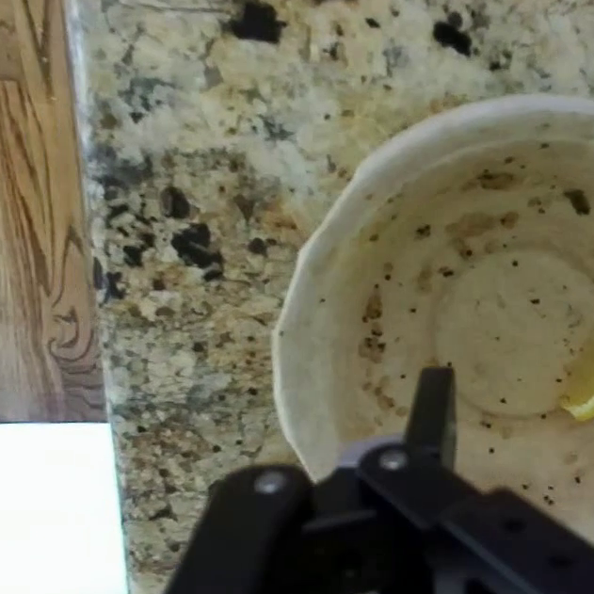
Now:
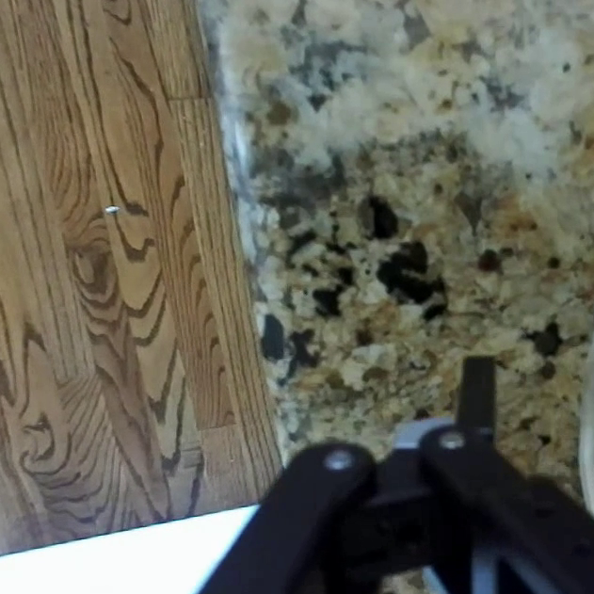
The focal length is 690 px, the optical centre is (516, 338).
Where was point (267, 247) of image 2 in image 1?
[96, 210]
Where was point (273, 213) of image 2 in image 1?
[100, 188]
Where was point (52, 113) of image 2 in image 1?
hidden
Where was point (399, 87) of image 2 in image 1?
[197, 114]
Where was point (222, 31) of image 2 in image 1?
[76, 61]
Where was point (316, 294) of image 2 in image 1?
[126, 248]
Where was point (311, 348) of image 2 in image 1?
[119, 285]
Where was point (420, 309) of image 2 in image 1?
[201, 271]
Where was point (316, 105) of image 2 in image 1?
[135, 119]
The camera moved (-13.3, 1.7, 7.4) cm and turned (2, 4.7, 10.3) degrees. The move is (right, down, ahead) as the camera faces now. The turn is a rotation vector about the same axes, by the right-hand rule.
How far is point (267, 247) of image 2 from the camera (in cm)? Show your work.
Same point in image 1: (96, 210)
Lens distortion: small
Without the rotation = (96, 210) rotated by (-2, -4.7, -10.3) degrees = (1, 314)
Disparity in x = 1 - 267 = -266 px
Pixels from centre = 1 - 516 = -515 px
Depth = (focal length × move right - pixels from centre × move ahead) / disparity = (690 × (-13.3) - (-515) × 7.4) / (-266) = (-9177 - (-3811)) / (-266) = -5366 / (-266) = 20.2 cm
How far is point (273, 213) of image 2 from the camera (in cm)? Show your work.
Same point in image 1: (100, 188)
Lens distortion: small
Without the rotation = (100, 188) rotated by (-2, -4.7, -10.3) degrees = (2, 291)
Disparity in x = 2 - 273 = -271 px
Pixels from centre = 2 - 516 = -514 px
Depth = (focal length × move right - pixels from centre × move ahead) / disparity = (690 × (-13.3) - (-514) × 7.4) / (-271) = (-9177 - (-3803.6)) / (-271) = -5373.4 / (-271) = 19.8 cm
